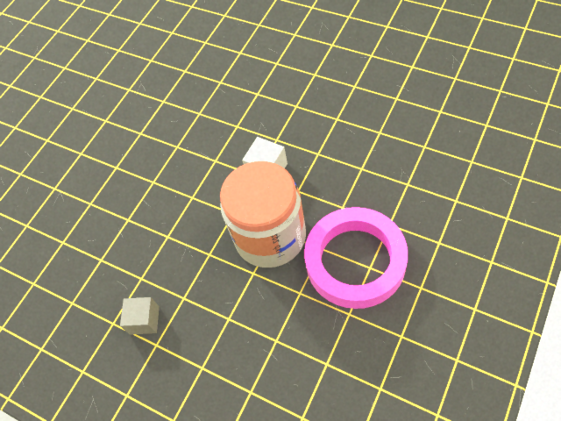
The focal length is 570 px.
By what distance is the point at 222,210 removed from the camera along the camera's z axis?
0.587m

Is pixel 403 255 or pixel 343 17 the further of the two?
pixel 343 17

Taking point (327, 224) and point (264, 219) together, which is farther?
point (327, 224)

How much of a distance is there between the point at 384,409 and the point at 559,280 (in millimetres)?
923

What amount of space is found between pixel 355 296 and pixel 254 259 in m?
0.115

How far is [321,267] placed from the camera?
607 mm

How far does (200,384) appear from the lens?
58.5 centimetres

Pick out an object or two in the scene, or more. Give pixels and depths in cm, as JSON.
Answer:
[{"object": "cube", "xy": [139, 316], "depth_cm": 59.7}, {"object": "jar", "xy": [263, 213], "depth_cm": 55.9}]

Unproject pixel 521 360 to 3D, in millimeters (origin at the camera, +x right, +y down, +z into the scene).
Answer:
(237, 146, 561)

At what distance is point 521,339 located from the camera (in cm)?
57.0

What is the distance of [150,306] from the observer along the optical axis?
602 mm

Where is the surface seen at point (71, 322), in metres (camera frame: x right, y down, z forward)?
(-0.232, 0.124, 0.635)

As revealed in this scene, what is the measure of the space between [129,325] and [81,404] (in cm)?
9.4

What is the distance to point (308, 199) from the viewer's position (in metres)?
0.676

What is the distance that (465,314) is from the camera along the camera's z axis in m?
0.589

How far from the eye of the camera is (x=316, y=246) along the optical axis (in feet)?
2.030

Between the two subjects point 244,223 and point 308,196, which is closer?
point 244,223

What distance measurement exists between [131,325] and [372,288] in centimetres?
25.3
